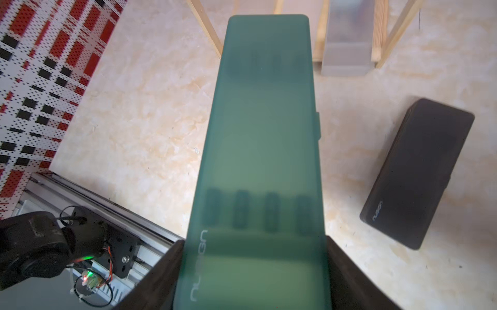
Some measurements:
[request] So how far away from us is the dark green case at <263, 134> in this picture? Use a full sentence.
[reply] The dark green case at <263, 134> appears at a camera distance of 11 centimetres.
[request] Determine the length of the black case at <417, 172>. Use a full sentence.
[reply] Physically, the black case at <417, 172> is about 20 centimetres in length.
